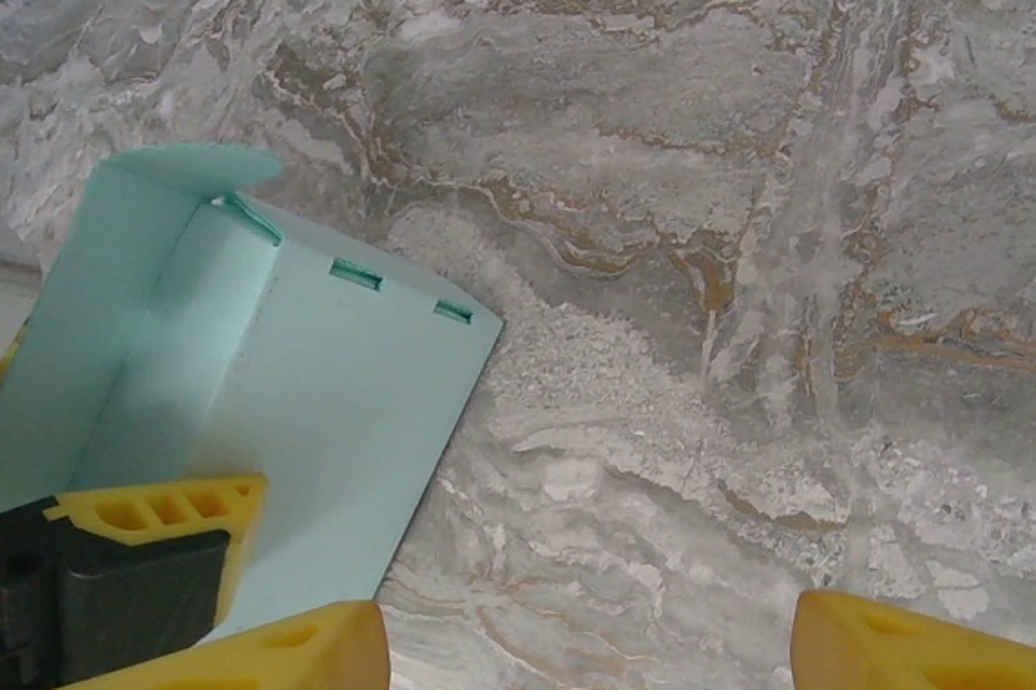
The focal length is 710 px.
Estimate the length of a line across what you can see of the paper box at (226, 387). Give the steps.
True span ≈ 13.8 cm
Opposite edges: (40, 298), (426, 483)
Span in pixels = √((426 - 40)² + (483 - 298)²) = 428 px
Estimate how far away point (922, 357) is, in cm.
20.4
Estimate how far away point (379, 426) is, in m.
0.247
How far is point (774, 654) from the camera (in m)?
0.209
